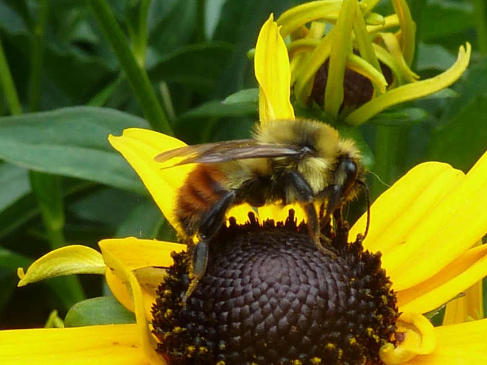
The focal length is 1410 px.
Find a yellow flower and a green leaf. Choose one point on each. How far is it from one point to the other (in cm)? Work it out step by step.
Yellow flower: at (358, 54), depth ≈ 12.3 cm
Green leaf: at (54, 142), depth ≈ 13.5 cm
Gap across the image ≈ 2.9 cm
Depth gap = 13.5 - 12.3 = 1.2 cm
Distance = √(gap across the image² + depth gap²) = √(2.9² + 1.2²) = 3.1 cm
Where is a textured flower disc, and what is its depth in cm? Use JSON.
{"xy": [274, 323], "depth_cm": 10.3}
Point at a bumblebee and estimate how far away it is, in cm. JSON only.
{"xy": [265, 179], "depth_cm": 11.3}
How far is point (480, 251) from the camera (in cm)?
10.9
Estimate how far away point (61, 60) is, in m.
0.168
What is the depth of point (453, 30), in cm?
17.7
